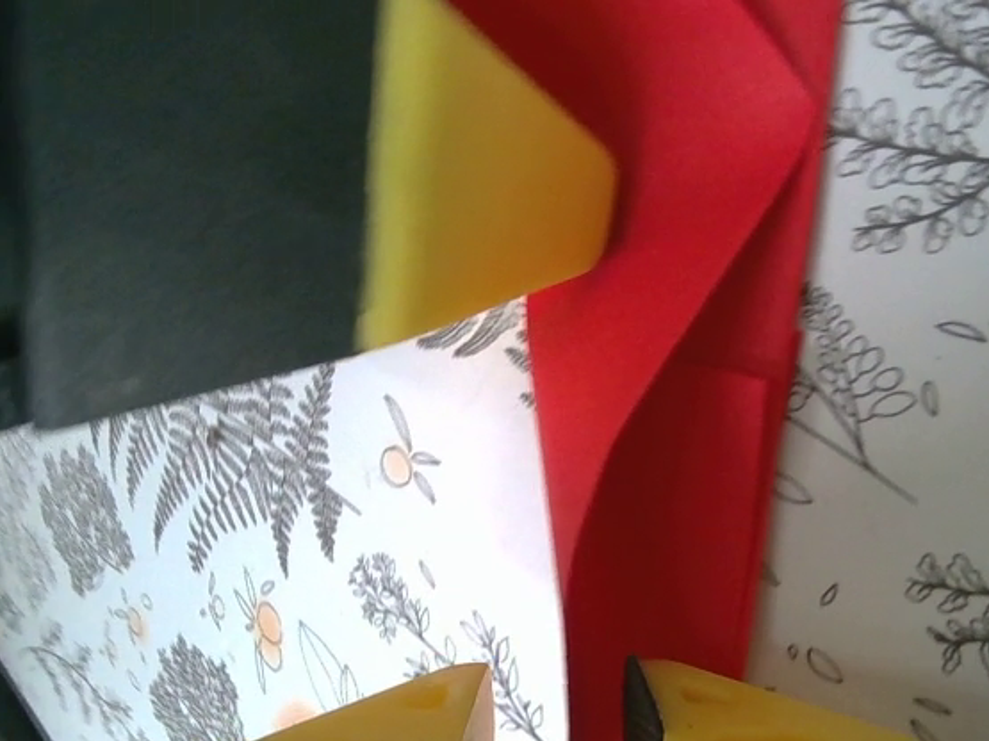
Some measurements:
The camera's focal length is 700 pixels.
What lateral offset separates the creased red paper sheet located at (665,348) from the gripper's fingertips? I need it in centimeters. Tell me briefly.

About 1.4 centimeters right, I think.

how far is the creased red paper sheet in front of gripper along the direction its pointing
I need it in centimeters. Tell me briefly.

Something like 1.9 centimeters.

Compute the up-down displacement of the creased red paper sheet from the gripper's pointing axis in the end effector's frame. I need it in centimeters. Tell me briefly.

A correction of 4.2 centimeters up.

